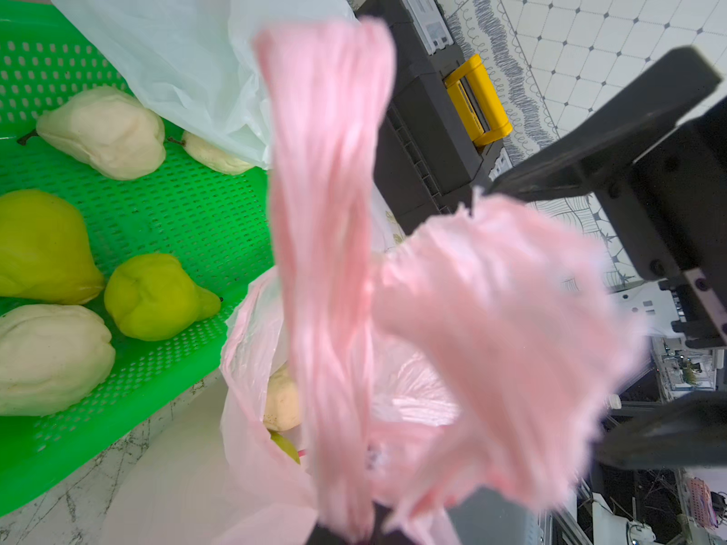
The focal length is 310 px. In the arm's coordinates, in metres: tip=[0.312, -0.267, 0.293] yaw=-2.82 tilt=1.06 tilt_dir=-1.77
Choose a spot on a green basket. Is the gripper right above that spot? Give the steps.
Green basket: at (14, 59)
Going straight down, the gripper lands at: (169, 412)
Error right in the image ≈ -0.158 m
Error up in the image ≈ 0.219 m
Image right, in the arm's axes = (cos(yaw), sin(yaw)) = (cos(-2.82), sin(-2.82)) = (-0.949, -0.316)
Image up, in the arm's axes = (-sin(yaw), cos(yaw)) = (0.316, -0.949)
Move = error right × image right + error up × image up = -0.158 × (-0.949, -0.316) + 0.219 × (0.316, -0.949) = (0.219, -0.158) m
Target = tip + move = (0.312, -0.267) + (0.219, -0.158) = (0.531, -0.425) m
Length of the move = √(0.219² + (-0.158)²) = 0.270 m
Lined up (within 0.02 m)? 0.270 ≥ 0.02, so no
